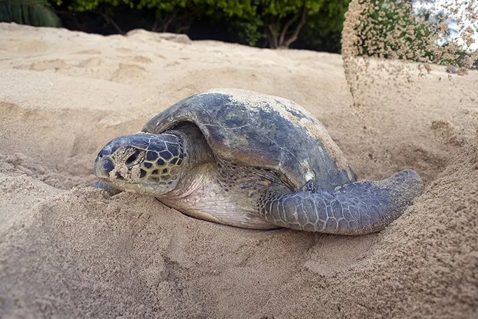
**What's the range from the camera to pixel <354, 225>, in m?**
1.08m

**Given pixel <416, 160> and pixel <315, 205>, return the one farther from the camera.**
pixel <416, 160>

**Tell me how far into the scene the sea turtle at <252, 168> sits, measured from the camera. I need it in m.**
1.20m

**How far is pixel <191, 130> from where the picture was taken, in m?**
1.30m

